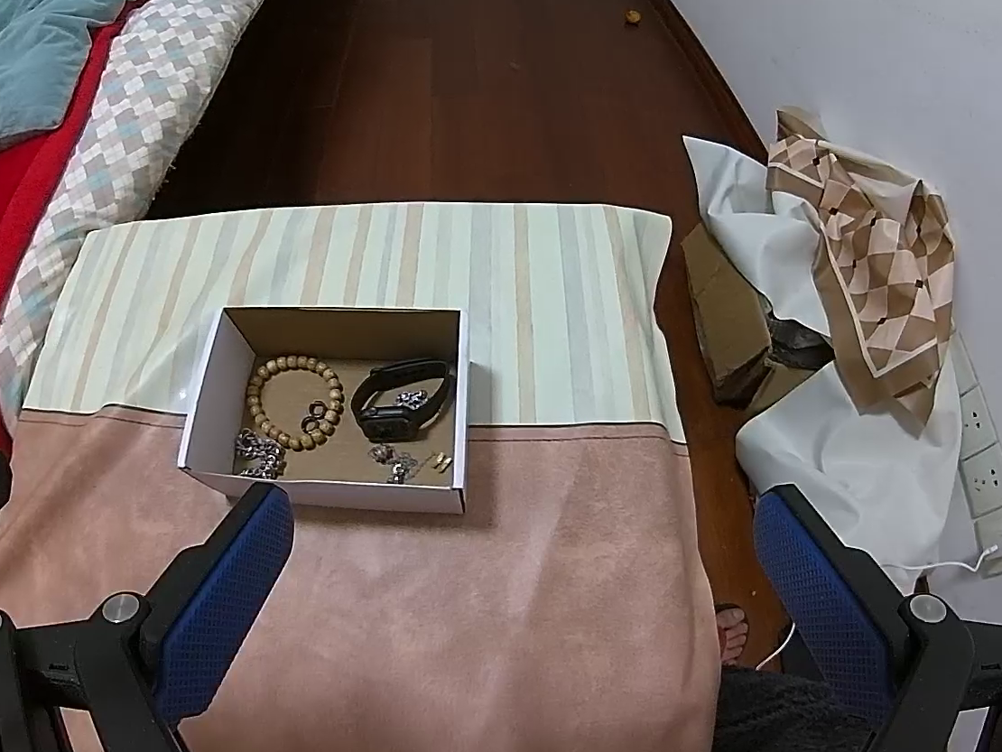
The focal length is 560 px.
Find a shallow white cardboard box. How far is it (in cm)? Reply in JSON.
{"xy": [212, 418], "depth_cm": 33.3}
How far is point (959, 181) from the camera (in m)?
0.58
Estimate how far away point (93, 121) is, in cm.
52.2
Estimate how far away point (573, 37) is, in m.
1.47
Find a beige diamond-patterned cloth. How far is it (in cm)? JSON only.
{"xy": [885, 255], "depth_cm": 65.4}
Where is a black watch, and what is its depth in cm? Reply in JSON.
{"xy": [383, 422], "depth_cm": 36.2}
